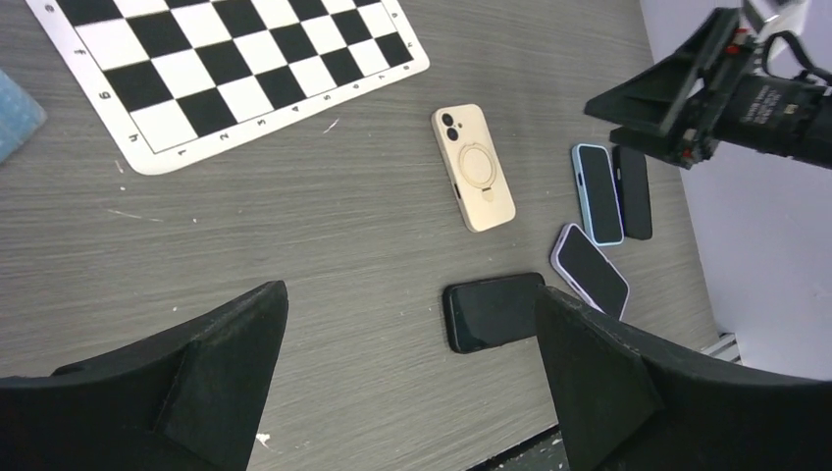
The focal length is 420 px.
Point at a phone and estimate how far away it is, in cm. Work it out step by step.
Location: (487, 304)
Opposite edges: (491, 278), (502, 344)
Apparent span = sqrt((502 - 491)^2 + (344 - 278)^2) = 67 px
Actual span ≈ 7.5 cm
Depth = focal length * actual span / apparent span = 420 * 7.5 / 67 = 47.0 cm
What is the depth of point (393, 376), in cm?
41.9
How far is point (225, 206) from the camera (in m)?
0.364
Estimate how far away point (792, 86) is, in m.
0.325
